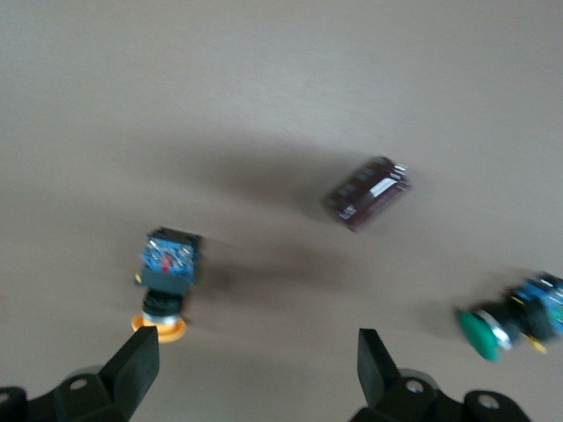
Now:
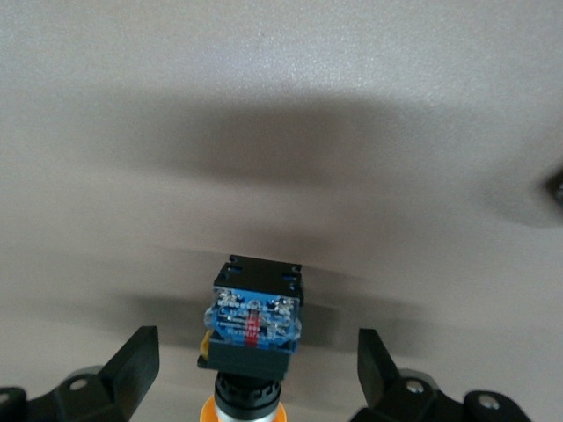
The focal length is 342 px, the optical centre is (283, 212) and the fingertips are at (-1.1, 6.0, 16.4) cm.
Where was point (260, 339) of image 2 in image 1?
[170, 269]
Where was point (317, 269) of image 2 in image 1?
[211, 239]
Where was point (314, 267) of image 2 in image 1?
[210, 238]
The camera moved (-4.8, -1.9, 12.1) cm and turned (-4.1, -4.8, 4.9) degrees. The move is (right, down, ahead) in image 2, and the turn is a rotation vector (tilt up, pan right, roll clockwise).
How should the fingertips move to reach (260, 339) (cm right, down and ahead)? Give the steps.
Same point in image 1: (170, 269)
Lens distortion: small
Without the rotation = (170, 269) rotated by (4.1, 4.8, -4.9) degrees = (206, 251)
Parallax in y = 251 − 339 = -88 px
Pixels from centre = 251 − 212 = 39 px
Depth = (focal length × move down − pixels from centre × move ahead) / parallax = (342 × (-1.9) − 39 × 12.1) / (-88) = (-649.8 − 471.9) / (-88) = -1121.7 / (-88) = 12.7 cm
Right of the camera = (x − centre x) × depth / focal length = (260 − 283) × 12.7 / 342 = -0.9 cm
Down from the camera = (y − centre y) × depth / focal length = (339 − 212) × 12.7 / 342 = 4.7 cm
From the fingertips = (right, down, depth) − fingertips = (-0.9, 4.7, 12.7) − (-1.1, 6.0, 16.4) = (0.2, -1.3, -3.7) cm
Between the fingers? maybe
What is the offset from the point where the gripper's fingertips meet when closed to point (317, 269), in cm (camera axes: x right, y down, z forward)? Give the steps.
Same point in image 1: (211, 239)
Lens distortion: small
Without the rotation = (211, 239) rotated by (4.1, 4.8, -4.9) degrees = (242, 219)
Parallax in x = 242 − 317 = -75 px
Pixels from centre = 242 − 283 = -41 px
Depth = (focal length × move right − pixels from centre × move ahead) / parallax = (342 × (-4.8) − (-41) × 12.1) / (-75) = (-1641.6 − (-496.1)) / (-75) = -1145.5 / (-75) = 15.3 cm
Right of the camera = (x − centre x) × depth / focal length = (317 − 283) × 15.3 / 342 = 1.5 cm
Down from the camera = (y − centre y) × depth / focal length = (269 − 212) × 15.3 / 342 = 2.6 cm
From the fingertips = (right, down, depth) − fingertips = (1.5, 2.6, 15.3) − (-1.1, 6.0, 16.4) = (2.6, -3.4, -1.1) cm
Between the fingers? no
